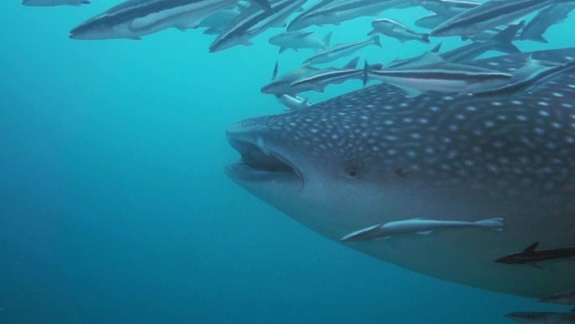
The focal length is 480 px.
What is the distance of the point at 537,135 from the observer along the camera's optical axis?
2.37m

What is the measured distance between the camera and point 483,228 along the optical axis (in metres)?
2.14

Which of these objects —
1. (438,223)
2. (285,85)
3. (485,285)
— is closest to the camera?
(438,223)

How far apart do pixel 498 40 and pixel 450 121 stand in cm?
195

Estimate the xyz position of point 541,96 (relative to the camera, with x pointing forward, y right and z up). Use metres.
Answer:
(2.63, 1.40, 0.36)

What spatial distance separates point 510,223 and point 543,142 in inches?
18.0

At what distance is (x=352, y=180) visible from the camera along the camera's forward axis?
2306mm

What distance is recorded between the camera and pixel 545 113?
2.47 meters

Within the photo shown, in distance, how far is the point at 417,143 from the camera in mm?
2413

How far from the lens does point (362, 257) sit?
9306mm

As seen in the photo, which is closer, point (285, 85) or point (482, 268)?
point (482, 268)

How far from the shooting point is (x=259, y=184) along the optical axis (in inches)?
98.3

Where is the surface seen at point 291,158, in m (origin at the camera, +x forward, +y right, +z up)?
(2.39, 0.02, 0.02)

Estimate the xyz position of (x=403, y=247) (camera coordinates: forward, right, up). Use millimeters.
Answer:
(2401, 576, -424)

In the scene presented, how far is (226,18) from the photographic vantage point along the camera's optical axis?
17.0 feet

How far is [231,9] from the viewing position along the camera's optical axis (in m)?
5.16

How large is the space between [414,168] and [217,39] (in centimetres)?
209

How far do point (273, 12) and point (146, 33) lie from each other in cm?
102

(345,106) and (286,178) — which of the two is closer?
(286,178)

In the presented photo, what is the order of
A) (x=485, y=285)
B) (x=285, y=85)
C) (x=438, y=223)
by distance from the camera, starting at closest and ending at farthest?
(x=438, y=223) < (x=485, y=285) < (x=285, y=85)

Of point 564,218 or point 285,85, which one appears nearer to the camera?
point 564,218

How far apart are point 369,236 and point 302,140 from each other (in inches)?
24.0

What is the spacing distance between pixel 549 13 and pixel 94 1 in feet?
66.4
